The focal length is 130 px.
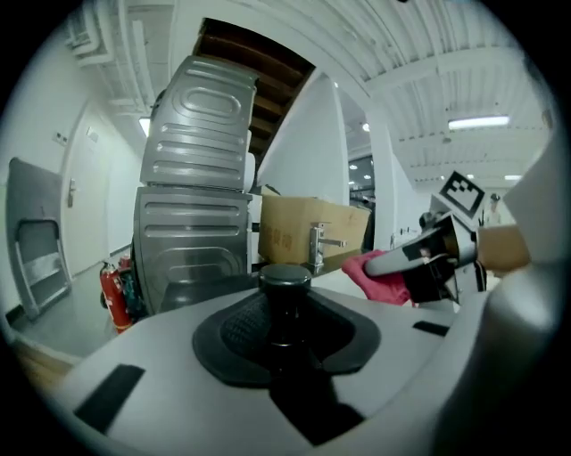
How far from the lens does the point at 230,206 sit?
0.60m

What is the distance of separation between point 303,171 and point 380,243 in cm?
130.2

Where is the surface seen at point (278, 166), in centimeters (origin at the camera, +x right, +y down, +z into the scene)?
(-6.8, -82.7, 183.4)

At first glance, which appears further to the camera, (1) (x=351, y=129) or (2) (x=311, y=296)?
(1) (x=351, y=129)

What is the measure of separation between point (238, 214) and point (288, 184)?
3.816ft

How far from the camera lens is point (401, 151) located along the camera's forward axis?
249.5 cm

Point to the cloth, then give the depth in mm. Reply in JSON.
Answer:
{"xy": [387, 289], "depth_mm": 145}

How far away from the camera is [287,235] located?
68.7 cm

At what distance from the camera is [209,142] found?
51.8 centimetres

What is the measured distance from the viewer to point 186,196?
49.0 centimetres

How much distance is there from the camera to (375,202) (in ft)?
5.09

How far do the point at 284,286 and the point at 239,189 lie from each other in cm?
61.5

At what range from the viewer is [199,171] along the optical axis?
50.8 cm

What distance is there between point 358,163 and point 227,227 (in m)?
4.52

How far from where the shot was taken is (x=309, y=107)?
1.32 meters

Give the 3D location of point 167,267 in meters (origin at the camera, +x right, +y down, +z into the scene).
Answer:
(-0.491, 0.186, 0.450)

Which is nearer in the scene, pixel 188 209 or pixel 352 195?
pixel 188 209

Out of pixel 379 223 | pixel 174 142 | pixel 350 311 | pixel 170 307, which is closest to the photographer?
pixel 350 311
